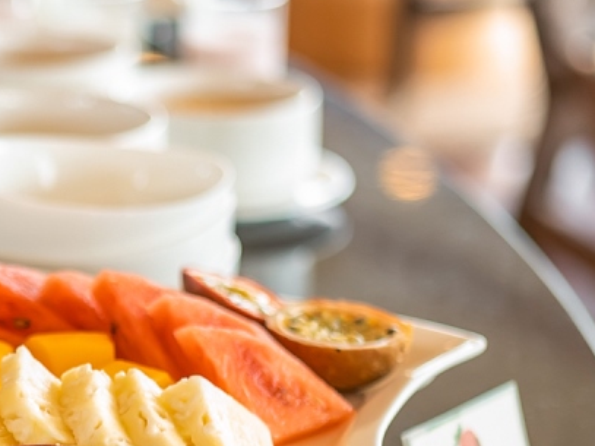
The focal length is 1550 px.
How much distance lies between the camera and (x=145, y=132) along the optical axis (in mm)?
1163

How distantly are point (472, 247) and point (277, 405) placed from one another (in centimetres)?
68

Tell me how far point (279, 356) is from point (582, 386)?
435 millimetres

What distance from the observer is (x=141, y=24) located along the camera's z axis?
184cm

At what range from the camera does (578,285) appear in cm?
352

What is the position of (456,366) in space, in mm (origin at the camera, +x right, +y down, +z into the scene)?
(121, 110, 1200)

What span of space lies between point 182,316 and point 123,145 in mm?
313

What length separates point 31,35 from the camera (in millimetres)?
1448

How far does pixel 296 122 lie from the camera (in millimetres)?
1380

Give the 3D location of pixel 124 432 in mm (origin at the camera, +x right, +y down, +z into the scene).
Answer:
(-81, 99, 726)

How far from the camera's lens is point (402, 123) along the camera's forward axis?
4530mm

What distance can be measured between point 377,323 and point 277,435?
0.40 feet

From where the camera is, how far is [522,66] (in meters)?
5.11

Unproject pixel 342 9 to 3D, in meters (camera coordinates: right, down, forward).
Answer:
(0.13, -0.66, 4.88)

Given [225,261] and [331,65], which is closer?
[225,261]

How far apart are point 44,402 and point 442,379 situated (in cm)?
50

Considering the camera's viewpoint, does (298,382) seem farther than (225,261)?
No

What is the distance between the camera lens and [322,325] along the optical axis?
2.89 feet

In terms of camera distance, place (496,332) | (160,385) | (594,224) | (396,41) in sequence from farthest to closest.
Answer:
(396,41) > (594,224) > (496,332) > (160,385)

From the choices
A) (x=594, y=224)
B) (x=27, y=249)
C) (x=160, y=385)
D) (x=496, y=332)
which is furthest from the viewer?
(x=594, y=224)

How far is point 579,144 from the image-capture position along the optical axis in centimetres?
438

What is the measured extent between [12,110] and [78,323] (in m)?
0.40

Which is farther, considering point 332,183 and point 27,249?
point 332,183
